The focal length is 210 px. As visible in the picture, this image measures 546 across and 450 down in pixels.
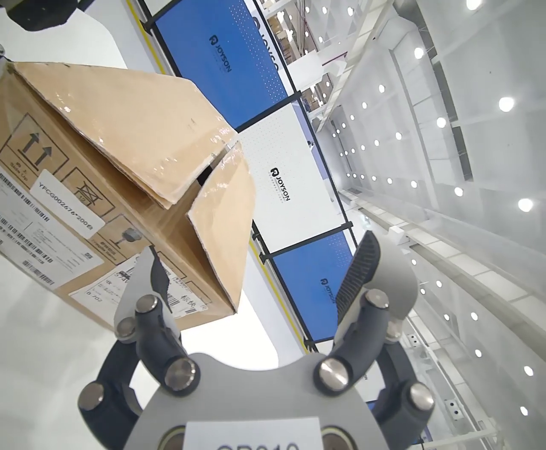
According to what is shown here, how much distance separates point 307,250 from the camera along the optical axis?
253.6 centimetres

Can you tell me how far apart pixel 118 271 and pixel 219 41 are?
2.679 metres

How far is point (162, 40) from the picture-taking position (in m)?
2.061

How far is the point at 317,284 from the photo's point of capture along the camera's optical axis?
2644mm

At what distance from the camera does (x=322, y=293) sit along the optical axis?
2664 millimetres

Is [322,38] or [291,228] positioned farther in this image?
[322,38]

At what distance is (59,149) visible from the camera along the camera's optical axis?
13.7 centimetres

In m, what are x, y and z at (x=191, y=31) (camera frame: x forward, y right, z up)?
(1.989, -0.782, 2.075)

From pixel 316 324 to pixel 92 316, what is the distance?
116.71 inches

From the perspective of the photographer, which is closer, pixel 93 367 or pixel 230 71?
pixel 93 367

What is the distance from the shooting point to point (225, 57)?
201.7 centimetres

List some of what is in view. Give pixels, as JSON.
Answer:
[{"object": "box", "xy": [106, 171]}]

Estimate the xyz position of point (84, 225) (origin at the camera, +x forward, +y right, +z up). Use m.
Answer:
(0.168, -0.152, 0.004)

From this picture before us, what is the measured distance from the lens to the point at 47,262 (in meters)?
0.193

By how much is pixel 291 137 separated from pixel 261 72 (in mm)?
717

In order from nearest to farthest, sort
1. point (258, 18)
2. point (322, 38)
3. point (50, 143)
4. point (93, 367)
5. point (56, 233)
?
point (50, 143)
point (56, 233)
point (93, 367)
point (258, 18)
point (322, 38)

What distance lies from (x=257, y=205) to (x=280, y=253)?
2.169ft

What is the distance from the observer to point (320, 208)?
2.352 meters
